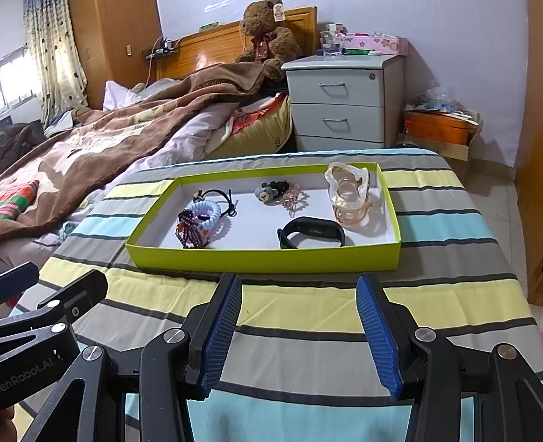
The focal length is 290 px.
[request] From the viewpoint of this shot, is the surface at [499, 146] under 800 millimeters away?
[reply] No
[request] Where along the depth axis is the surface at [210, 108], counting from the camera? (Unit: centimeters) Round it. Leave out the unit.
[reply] 94
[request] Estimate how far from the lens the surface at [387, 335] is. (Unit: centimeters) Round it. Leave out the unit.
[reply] 8
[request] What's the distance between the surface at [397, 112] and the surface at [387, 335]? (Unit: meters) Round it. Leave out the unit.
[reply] 1.22
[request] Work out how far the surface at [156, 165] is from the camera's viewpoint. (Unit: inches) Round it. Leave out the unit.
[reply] 28
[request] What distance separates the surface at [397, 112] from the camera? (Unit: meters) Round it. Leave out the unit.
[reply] 1.08
